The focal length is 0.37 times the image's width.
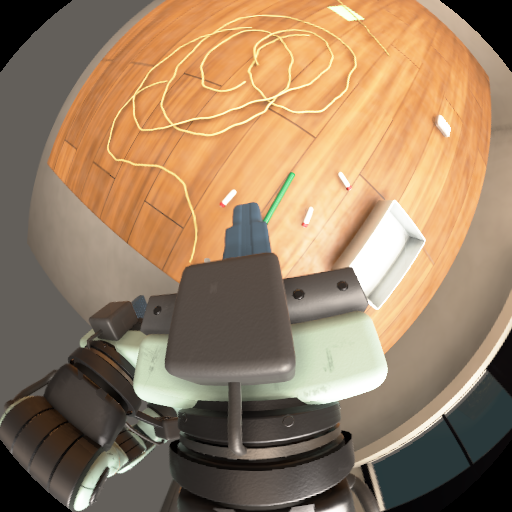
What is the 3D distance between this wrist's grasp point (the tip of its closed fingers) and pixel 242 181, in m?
0.23

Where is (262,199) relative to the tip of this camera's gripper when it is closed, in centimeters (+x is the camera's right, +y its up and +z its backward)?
(1.9, 7.9, -20.7)

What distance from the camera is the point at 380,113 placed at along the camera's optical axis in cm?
29.1

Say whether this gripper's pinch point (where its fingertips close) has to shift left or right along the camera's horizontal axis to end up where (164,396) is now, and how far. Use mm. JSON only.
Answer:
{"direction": "left", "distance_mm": 26}

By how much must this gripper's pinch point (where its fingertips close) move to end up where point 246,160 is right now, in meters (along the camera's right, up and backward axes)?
(-0.013, 0.157, -0.188)

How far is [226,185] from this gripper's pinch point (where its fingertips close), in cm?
23.6

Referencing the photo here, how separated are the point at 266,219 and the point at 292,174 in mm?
102

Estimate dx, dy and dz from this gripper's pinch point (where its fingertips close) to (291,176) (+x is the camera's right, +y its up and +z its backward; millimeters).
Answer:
(74, 121, -183)

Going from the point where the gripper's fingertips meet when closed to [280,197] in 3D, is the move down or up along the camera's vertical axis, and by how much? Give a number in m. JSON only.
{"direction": "up", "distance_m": 0.080}

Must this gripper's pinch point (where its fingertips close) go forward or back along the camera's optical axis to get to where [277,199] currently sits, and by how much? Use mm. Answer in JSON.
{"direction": "forward", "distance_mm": 196}

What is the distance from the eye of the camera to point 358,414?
863 mm

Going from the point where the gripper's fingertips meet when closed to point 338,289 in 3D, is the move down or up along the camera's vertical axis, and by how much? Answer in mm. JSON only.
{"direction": "down", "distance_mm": 45}

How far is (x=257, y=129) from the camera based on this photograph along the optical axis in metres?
0.33

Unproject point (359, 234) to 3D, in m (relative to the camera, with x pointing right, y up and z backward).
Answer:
(0.215, 0.045, -0.353)

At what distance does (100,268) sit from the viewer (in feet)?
4.10

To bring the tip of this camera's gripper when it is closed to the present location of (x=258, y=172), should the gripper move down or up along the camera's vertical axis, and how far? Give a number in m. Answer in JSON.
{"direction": "up", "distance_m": 0.132}

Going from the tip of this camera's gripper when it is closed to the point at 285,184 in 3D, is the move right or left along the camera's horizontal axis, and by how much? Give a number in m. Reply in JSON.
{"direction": "right", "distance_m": 0.062}

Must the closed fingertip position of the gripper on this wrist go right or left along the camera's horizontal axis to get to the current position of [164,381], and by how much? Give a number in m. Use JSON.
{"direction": "left", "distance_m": 0.026}
